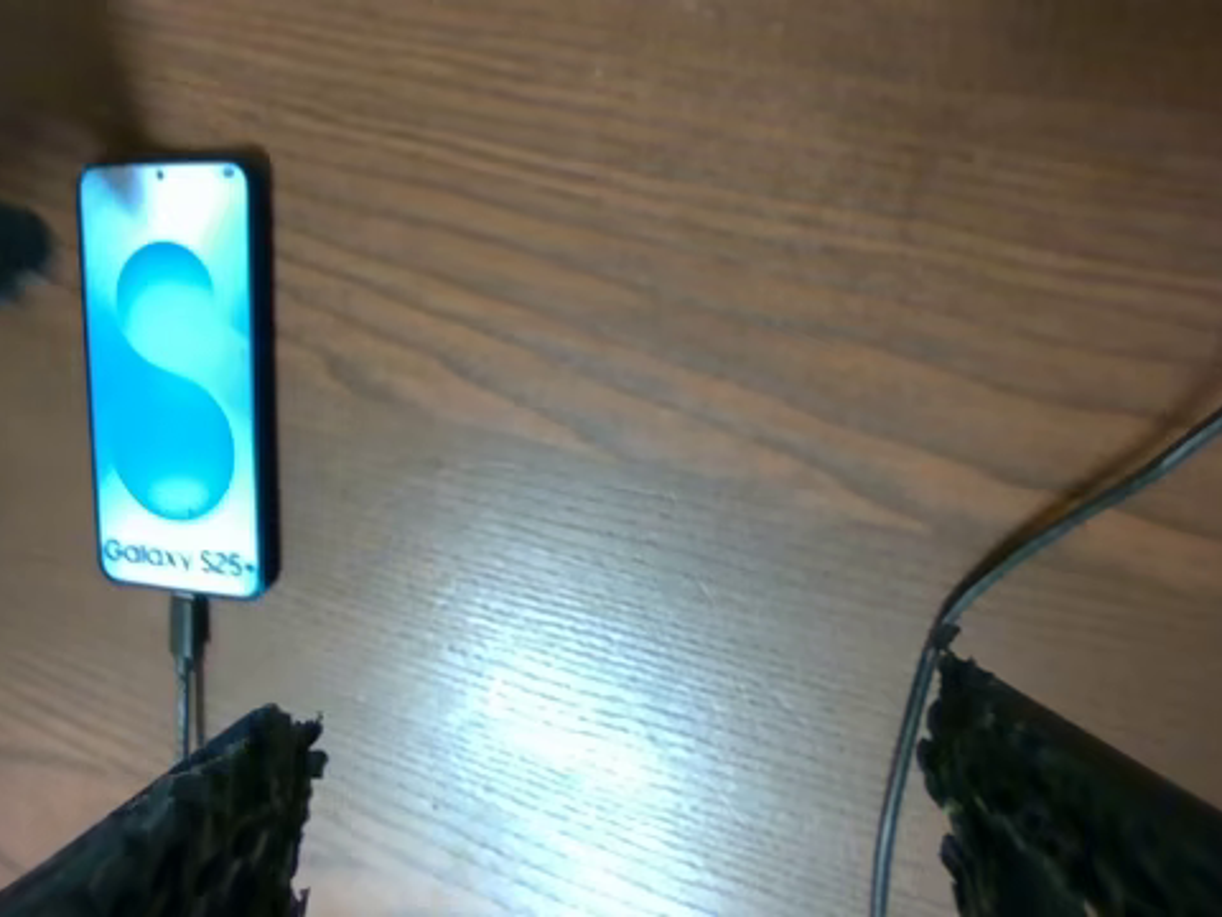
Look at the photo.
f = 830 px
The phone length? (Unit: centimetres) Leave out the unit.
15.6

